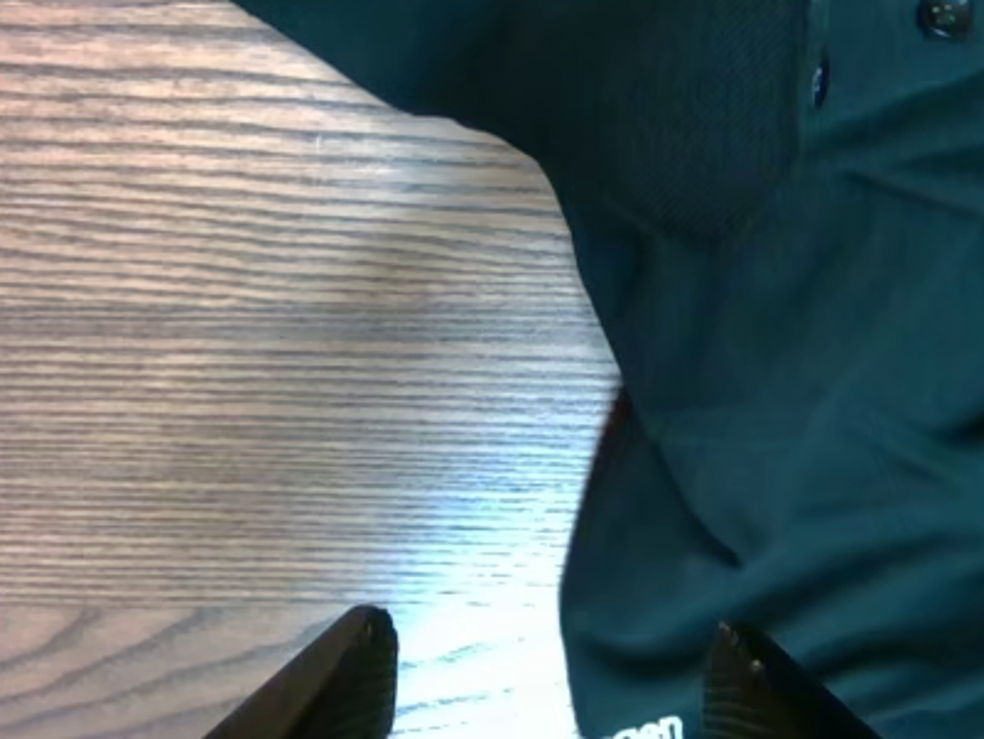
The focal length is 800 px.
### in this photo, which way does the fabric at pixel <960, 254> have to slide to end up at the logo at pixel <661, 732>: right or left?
left

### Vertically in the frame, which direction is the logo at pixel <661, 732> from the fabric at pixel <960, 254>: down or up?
down

